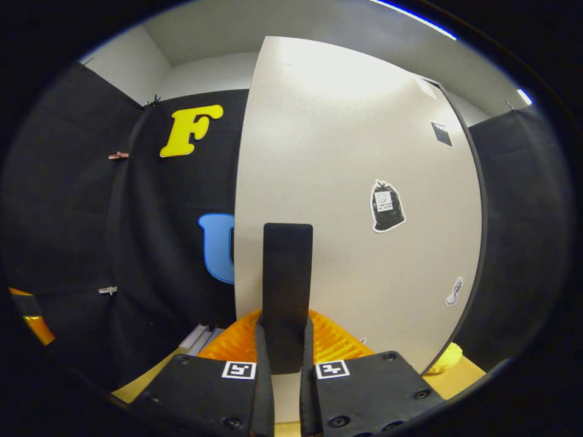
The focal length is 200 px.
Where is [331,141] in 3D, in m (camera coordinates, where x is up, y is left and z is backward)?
(0.099, -0.047, -0.204)

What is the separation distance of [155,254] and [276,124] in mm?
751

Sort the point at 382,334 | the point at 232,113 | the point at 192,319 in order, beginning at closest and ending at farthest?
the point at 382,334
the point at 192,319
the point at 232,113

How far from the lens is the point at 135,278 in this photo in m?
0.619

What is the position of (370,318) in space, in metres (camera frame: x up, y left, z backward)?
(-0.128, -0.091, -0.183)

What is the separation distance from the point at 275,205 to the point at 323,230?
0.183ft

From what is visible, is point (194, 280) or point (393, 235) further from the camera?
point (194, 280)

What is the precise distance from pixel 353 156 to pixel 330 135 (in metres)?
0.039

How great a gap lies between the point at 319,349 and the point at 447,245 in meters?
0.220

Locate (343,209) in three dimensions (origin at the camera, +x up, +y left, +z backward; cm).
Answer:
(1.1, -5.4, -19.7)

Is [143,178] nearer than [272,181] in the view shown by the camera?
No

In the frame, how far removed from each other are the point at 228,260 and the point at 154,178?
0.535 metres

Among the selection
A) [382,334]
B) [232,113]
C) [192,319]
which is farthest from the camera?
[232,113]

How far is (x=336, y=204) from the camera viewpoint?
0.198 m

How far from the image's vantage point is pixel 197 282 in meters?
0.644

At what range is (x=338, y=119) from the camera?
20.8 cm

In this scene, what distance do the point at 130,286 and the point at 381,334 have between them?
0.947m

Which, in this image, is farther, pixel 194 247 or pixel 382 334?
pixel 194 247

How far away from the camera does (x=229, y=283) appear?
2.087ft

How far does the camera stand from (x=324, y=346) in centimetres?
8.3

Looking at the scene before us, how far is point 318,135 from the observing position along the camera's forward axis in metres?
0.205

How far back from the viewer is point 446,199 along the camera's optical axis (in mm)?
196

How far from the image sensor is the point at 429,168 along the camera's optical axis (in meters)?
0.202
